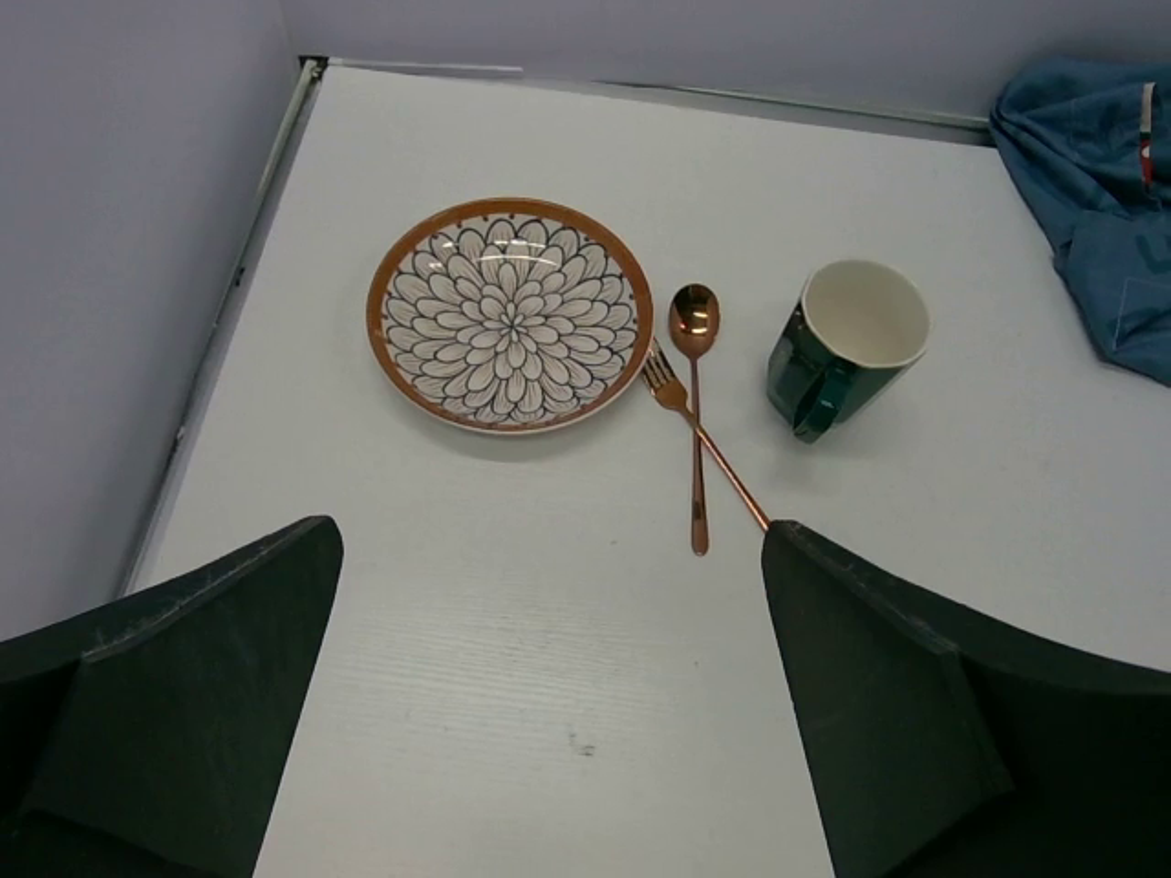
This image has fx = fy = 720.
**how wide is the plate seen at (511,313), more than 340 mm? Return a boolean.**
False

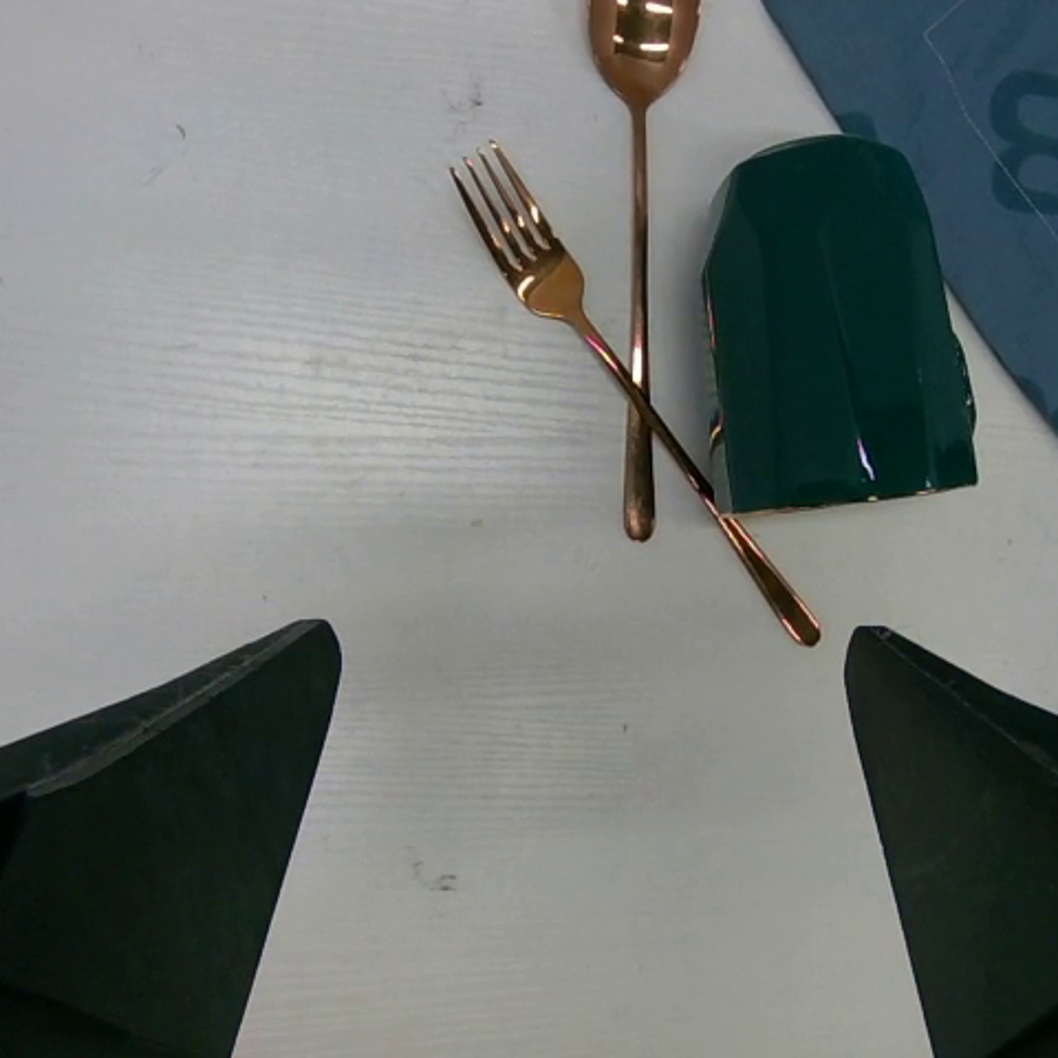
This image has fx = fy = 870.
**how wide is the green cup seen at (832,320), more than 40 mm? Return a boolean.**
True

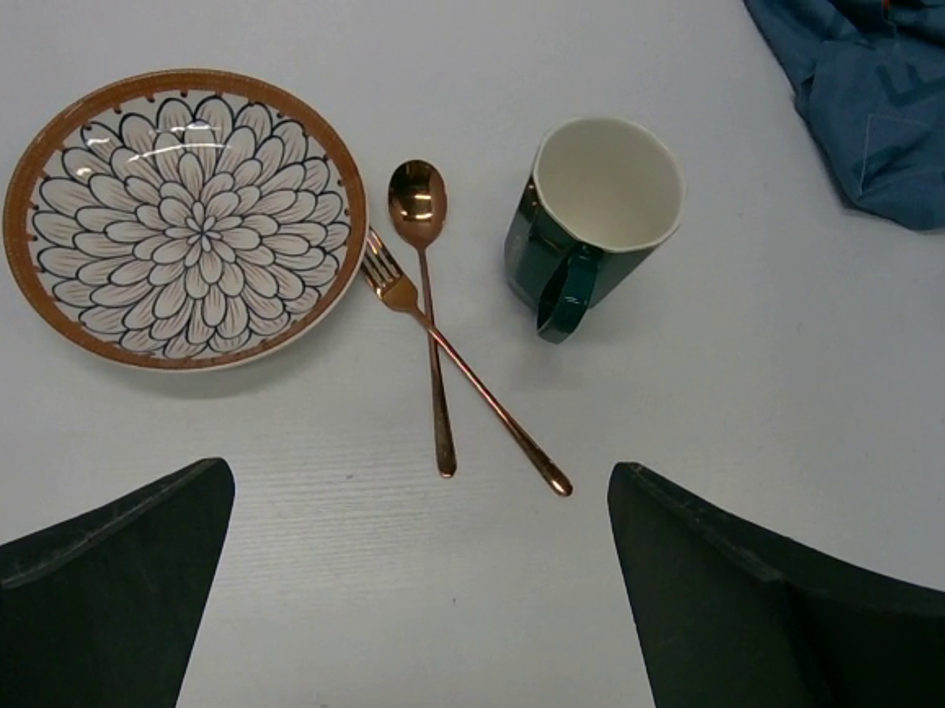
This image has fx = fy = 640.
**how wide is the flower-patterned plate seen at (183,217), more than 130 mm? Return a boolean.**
True

